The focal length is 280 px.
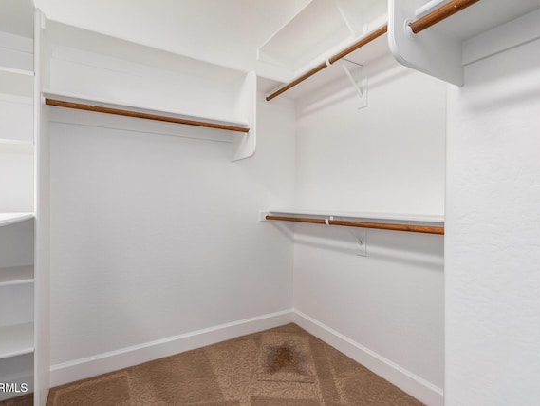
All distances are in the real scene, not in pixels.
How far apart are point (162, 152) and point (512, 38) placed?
1.79 meters

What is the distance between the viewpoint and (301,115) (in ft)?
7.87

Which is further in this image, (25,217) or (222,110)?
(222,110)

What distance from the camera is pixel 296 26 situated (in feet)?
6.17

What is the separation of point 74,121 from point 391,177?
6.24 feet

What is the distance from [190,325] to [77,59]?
1854 millimetres

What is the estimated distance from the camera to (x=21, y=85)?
1.28m

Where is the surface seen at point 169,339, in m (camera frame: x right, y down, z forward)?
(-0.70, 0.95, 1.95)

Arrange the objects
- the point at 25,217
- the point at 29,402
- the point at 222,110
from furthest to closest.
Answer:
1. the point at 222,110
2. the point at 29,402
3. the point at 25,217

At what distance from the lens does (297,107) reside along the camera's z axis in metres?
2.44

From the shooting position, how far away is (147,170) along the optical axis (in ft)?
6.12

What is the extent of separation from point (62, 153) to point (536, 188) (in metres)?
2.07

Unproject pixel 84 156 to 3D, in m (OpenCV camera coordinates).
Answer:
(-1.12, -0.28, 1.68)

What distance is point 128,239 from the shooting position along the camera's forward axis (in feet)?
5.95

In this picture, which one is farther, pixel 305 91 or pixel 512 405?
pixel 305 91

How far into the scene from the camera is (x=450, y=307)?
82 centimetres

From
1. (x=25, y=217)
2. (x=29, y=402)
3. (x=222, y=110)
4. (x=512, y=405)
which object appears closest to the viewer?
(x=512, y=405)

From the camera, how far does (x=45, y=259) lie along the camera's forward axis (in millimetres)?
1452

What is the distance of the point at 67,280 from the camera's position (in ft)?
5.39

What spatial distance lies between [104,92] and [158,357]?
1.75m

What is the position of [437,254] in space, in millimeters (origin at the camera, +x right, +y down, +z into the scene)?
(856, 262, 1469)

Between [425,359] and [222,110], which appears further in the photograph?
[222,110]

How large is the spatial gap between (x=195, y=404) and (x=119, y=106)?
1.67 m
